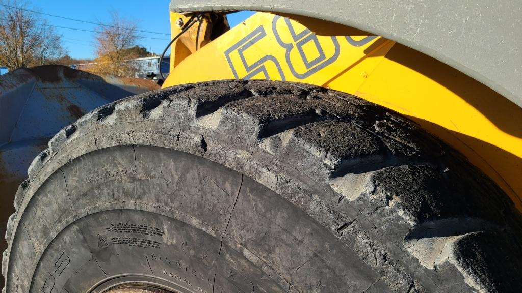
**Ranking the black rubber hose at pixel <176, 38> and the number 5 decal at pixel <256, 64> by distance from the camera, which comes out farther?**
the black rubber hose

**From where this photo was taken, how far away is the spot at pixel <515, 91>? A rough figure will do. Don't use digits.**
one hundred sixty-five centimetres

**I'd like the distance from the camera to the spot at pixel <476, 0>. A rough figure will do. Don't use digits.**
one hundred sixty-five centimetres

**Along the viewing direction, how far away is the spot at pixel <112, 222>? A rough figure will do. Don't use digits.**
two hundred twenty-three centimetres

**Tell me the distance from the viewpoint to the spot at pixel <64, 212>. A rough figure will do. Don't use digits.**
two hundred thirty-seven centimetres

